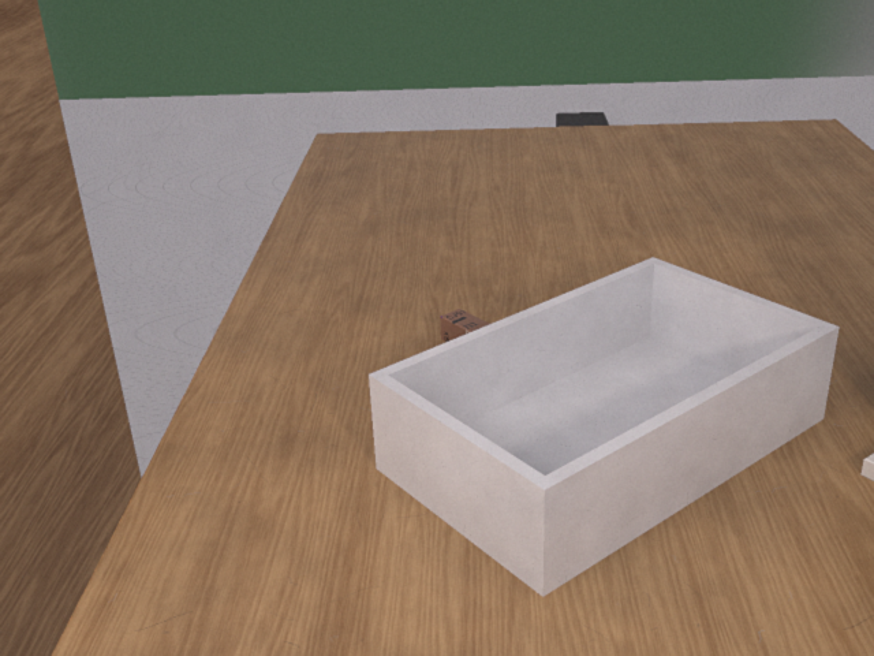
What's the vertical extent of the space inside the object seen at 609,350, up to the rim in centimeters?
5.5
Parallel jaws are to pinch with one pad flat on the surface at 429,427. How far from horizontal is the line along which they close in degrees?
0
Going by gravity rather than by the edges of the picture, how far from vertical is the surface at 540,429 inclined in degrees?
90
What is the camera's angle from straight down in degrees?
63
